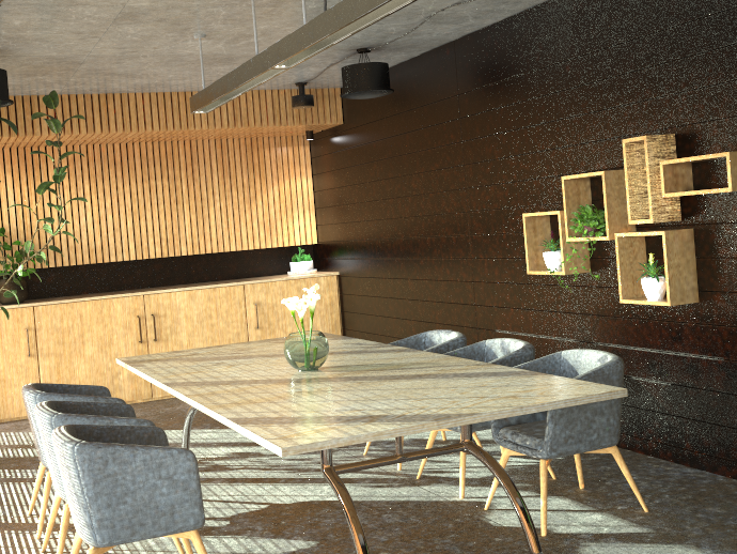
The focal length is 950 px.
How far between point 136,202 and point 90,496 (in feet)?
24.2

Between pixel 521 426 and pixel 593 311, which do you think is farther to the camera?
pixel 593 311

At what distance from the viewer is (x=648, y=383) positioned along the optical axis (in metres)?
6.97

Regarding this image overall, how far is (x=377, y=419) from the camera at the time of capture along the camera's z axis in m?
4.45

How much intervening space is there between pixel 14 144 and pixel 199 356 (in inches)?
184

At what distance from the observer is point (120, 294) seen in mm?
10729

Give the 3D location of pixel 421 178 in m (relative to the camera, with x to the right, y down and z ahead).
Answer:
(0.54, -1.01, 9.71)

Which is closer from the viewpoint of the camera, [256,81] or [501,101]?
[256,81]

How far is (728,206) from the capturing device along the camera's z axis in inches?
241

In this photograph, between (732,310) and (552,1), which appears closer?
(732,310)

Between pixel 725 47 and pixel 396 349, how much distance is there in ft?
9.62

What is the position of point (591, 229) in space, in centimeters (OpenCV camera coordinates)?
(161, -35, 698)

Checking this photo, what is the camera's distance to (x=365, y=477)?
22.9 feet

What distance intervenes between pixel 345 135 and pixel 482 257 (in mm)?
3191

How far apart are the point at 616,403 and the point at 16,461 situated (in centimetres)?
533

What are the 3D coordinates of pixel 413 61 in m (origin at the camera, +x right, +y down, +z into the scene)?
(0.46, -2.19, 9.61)

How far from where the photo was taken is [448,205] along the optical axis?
9286mm

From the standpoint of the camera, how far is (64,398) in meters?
6.07

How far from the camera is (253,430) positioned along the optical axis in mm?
4403

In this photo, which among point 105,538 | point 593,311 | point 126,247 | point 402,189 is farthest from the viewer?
point 126,247

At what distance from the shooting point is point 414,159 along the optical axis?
386 inches

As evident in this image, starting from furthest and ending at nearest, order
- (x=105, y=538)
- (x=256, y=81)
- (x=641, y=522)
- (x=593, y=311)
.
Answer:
1. (x=593, y=311)
2. (x=256, y=81)
3. (x=641, y=522)
4. (x=105, y=538)

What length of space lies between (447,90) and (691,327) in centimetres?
360
